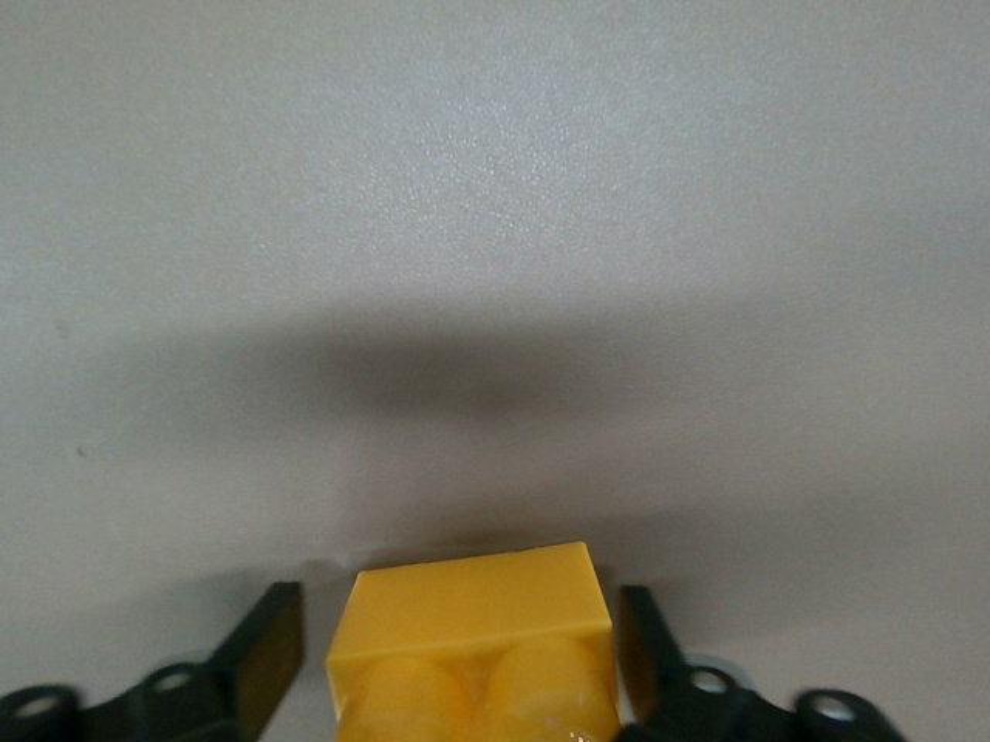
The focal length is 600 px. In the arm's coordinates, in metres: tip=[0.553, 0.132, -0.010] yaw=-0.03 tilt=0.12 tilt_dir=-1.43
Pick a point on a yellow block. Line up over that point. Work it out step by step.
Yellow block: pixel (480, 648)
Spot straight below the gripper: (462, 604)
Error right in the image ≈ 0.006 m
Error up in the image ≈ 0.014 m (as if seen from straight overhead; perspective puts the point's pixel below the landing spot)
Image right, in the arm's axes = (cos(yaw), sin(yaw)) = (cos(-0.03), sin(-0.03)) = (1.000, -0.030)
Image up, in the arm's axes = (-sin(yaw), cos(yaw)) = (0.030, 1.000)
Move = error right * image right + error up * image up = 0.006 * (1.000, -0.030) + 0.014 * (0.030, 1.000) = (0.006, 0.014) m
Target = tip + move = (0.553, 0.132) + (0.006, 0.014) = (0.559, 0.146) m
Distance to move = sqrt(0.006^2 + 0.014^2) = 0.015 m
Lined up before moving (within 0.02 m)? 0.015 < 0.02, so yes
